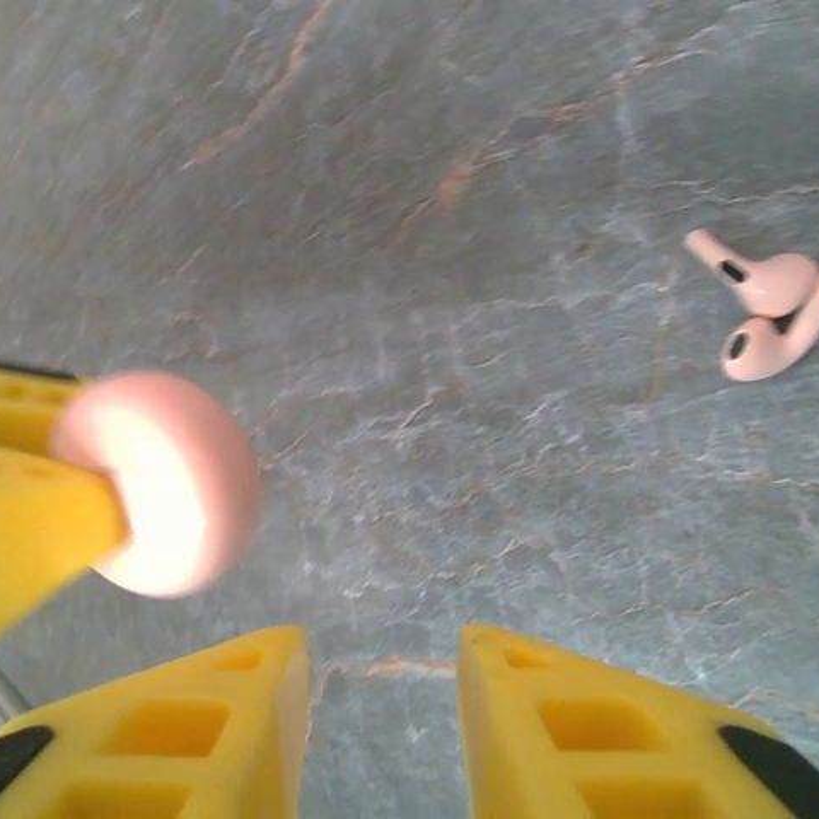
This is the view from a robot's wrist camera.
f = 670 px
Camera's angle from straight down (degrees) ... 41
